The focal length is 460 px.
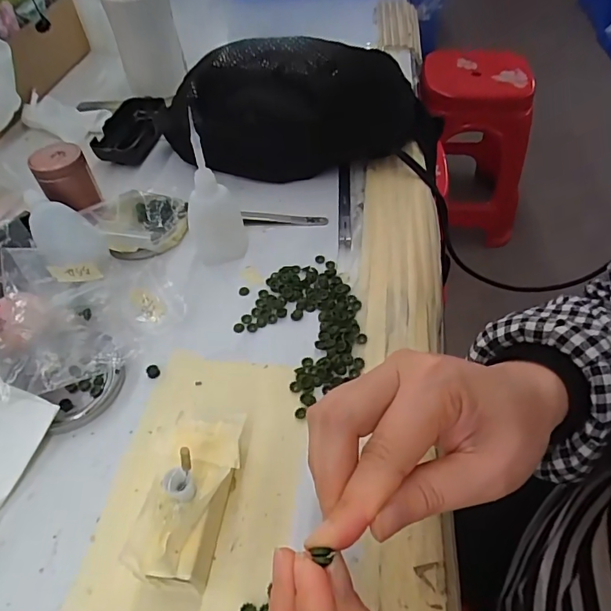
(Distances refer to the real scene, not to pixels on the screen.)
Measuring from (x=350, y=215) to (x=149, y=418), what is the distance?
24.3cm

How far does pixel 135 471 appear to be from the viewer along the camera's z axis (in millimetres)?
282

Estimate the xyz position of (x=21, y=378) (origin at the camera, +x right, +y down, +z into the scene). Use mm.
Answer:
(-184, 47, 296)

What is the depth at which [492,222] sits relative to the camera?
1445mm

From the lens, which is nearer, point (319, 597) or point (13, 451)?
point (319, 597)

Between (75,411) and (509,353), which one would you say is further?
(75,411)

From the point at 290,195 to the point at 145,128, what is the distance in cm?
21.3

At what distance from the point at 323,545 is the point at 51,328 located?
263 mm

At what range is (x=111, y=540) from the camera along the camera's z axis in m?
0.258

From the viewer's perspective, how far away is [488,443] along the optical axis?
0.188 meters

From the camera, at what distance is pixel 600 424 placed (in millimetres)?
241

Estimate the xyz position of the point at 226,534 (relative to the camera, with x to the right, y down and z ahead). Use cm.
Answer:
(-4.4, 12.9, 25.7)

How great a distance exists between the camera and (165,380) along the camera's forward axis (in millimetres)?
317

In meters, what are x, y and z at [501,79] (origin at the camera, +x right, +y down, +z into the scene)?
(0.546, -0.628, 1.272)

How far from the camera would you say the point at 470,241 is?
4.871 ft

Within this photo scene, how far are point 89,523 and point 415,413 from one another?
0.205 meters

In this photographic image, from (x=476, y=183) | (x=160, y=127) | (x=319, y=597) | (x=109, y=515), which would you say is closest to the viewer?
(x=319, y=597)

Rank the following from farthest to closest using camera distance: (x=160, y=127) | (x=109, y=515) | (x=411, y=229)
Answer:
1. (x=160, y=127)
2. (x=411, y=229)
3. (x=109, y=515)

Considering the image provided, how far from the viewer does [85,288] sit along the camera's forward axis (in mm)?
337

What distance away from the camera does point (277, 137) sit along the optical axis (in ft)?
1.351

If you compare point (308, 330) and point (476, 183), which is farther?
point (476, 183)

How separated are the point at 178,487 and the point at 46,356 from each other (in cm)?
15.0

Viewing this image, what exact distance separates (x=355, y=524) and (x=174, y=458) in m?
0.123
